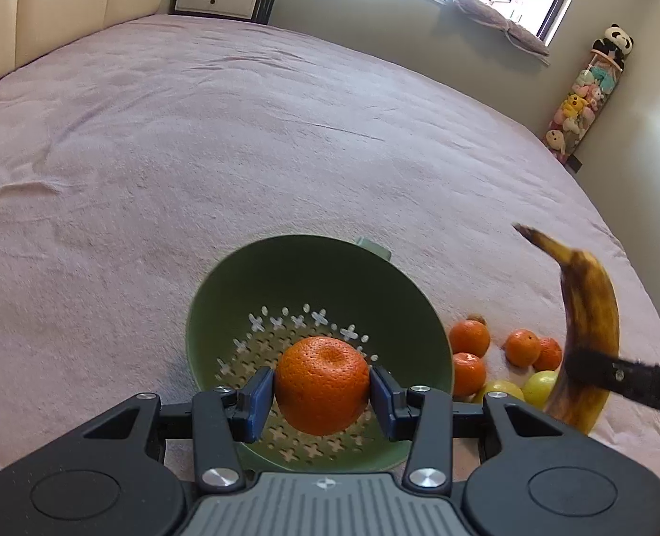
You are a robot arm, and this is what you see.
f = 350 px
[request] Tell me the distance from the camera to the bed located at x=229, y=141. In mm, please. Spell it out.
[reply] Five hundred twenty-six millimetres
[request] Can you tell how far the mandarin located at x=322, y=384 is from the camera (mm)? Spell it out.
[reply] One hundred thirty-two millimetres
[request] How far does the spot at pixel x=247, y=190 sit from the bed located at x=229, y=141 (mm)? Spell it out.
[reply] One hundred thirty-nine millimetres
